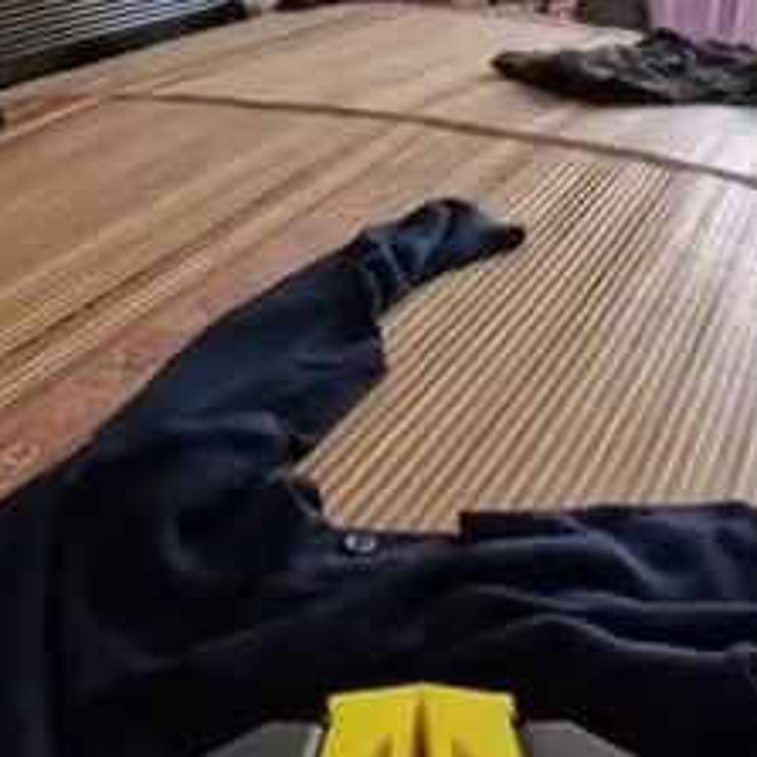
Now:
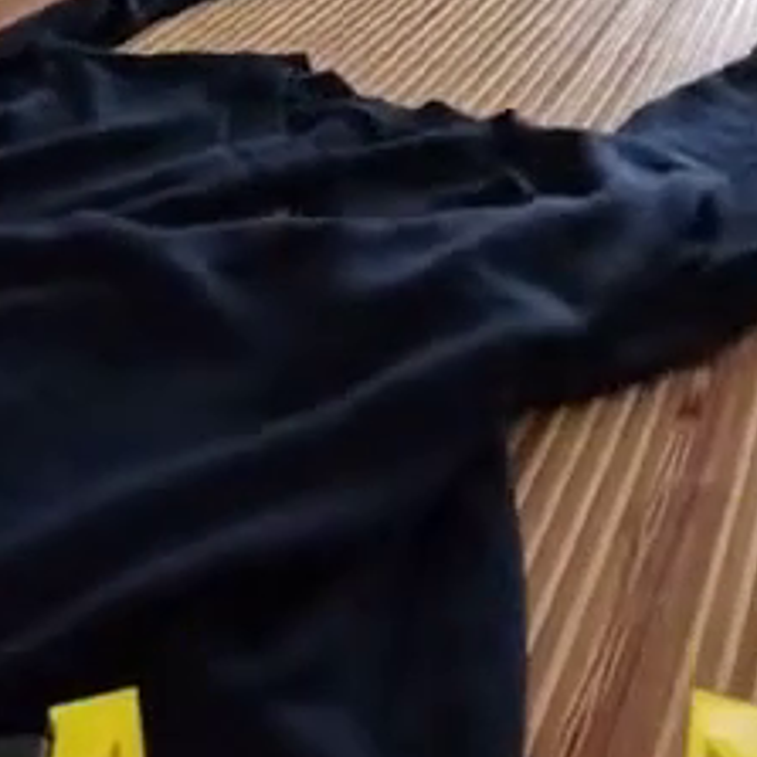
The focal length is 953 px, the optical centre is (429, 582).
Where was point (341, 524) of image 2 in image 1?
[756, 749]
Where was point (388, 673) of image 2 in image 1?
out of view
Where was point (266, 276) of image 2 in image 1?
[626, 549]
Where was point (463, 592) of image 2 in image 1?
out of view
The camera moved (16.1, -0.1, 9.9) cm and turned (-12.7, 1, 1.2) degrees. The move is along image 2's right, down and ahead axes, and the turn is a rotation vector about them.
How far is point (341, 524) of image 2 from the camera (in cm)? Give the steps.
Same point in image 1: (756, 749)
Lens distortion: too large to triangulate
Depth ≈ 30.0 cm
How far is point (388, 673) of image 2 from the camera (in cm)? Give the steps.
Same point in image 1: out of view, so can't triangulate
Depth ≈ 28.8 cm
